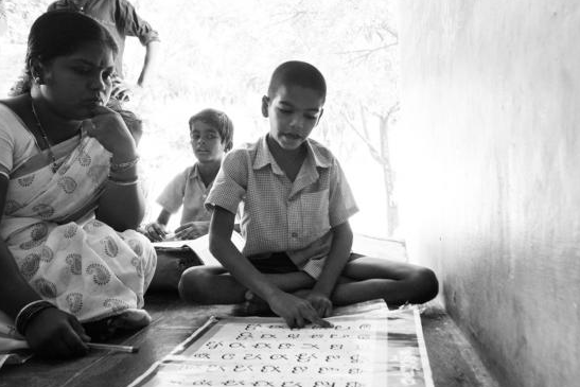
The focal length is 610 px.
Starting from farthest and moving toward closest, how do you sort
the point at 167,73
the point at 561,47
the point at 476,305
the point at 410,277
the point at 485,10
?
1. the point at 167,73
2. the point at 410,277
3. the point at 476,305
4. the point at 485,10
5. the point at 561,47

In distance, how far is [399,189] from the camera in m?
4.55

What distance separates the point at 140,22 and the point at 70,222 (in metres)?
2.31

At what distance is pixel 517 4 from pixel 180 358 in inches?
40.4

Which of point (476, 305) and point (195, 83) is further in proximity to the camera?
point (195, 83)

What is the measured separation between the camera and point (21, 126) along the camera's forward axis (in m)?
1.76

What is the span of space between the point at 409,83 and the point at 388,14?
10.7 feet

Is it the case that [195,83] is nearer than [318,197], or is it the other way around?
[318,197]

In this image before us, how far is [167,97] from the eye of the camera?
6.99 metres

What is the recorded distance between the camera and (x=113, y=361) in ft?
4.90

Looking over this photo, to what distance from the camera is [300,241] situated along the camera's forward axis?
220 centimetres

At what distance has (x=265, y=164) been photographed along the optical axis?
2142 mm

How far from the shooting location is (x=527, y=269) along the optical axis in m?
1.04

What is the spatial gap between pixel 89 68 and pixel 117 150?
28 centimetres

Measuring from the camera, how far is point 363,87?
6.56m

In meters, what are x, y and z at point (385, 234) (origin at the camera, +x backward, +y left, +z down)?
(-7.66, -1.19, 0.52)

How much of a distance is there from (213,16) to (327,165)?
16.2ft

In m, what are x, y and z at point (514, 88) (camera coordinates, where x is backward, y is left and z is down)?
(-1.07, -0.39, -0.18)

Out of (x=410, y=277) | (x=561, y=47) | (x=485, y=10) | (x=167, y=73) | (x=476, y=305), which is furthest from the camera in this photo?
(x=167, y=73)

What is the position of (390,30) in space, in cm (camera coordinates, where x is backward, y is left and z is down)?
(-630, -104, -168)

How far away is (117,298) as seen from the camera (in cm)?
177

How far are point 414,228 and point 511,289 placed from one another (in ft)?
7.27
